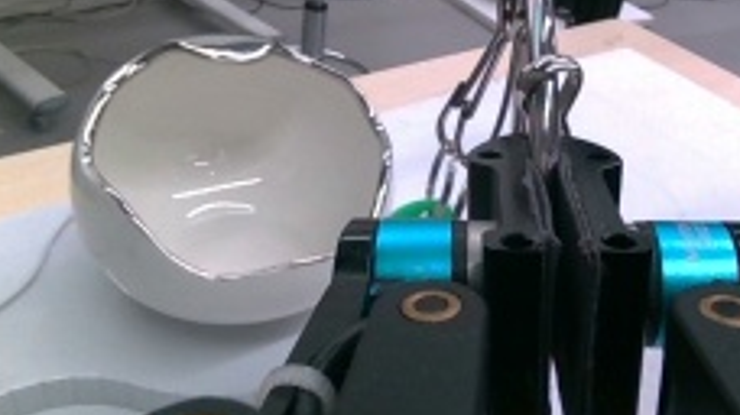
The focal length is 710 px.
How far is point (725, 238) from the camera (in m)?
0.084
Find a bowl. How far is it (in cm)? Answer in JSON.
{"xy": [228, 141], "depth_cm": 35.4}
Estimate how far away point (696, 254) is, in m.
0.083
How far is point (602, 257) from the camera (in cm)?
7.9
